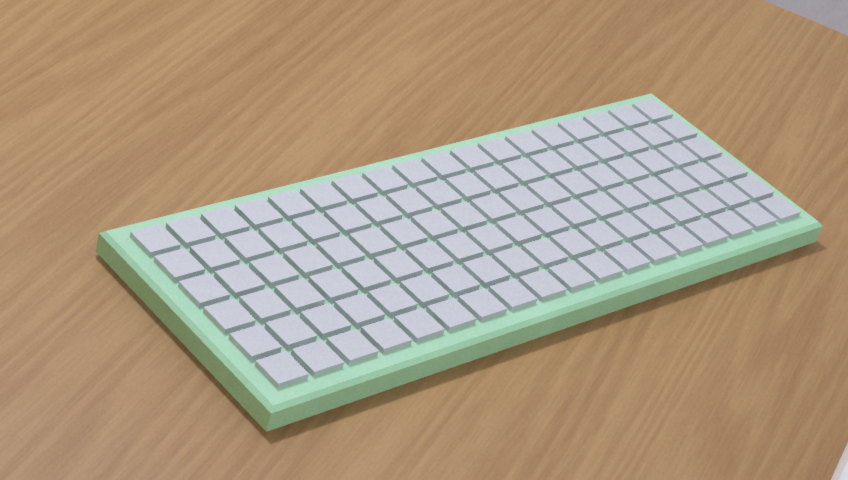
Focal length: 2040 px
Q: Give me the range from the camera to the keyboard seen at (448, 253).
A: Somewhere near 94.5 cm.
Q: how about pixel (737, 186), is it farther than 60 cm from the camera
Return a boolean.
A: true
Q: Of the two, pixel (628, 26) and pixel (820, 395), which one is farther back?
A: Pixel (628, 26) is further away.
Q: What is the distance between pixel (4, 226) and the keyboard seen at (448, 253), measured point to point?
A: Roughly 20.1 cm.
